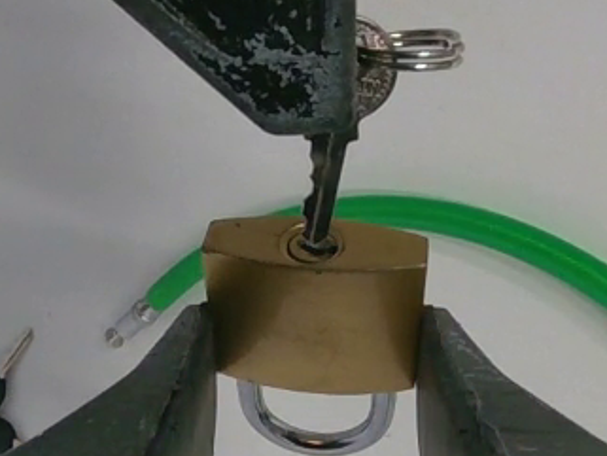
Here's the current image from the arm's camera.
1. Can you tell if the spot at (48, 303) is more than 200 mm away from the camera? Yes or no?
Yes
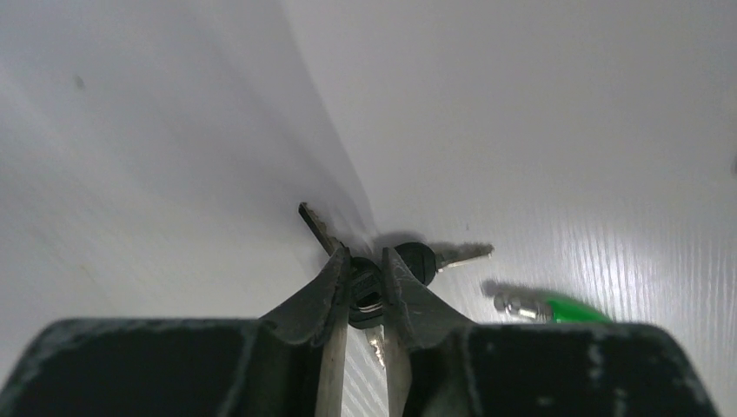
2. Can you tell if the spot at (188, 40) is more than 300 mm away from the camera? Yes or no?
No
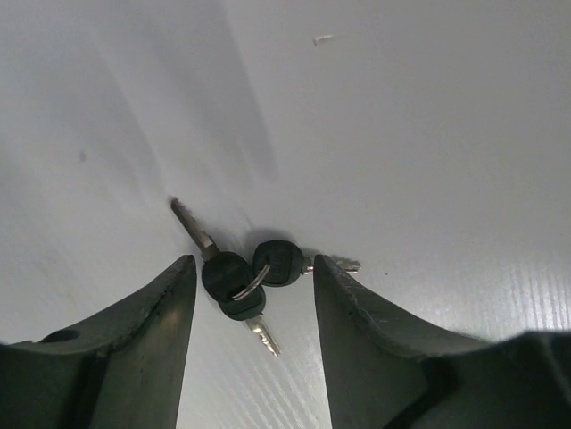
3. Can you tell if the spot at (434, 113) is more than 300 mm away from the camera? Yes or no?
No
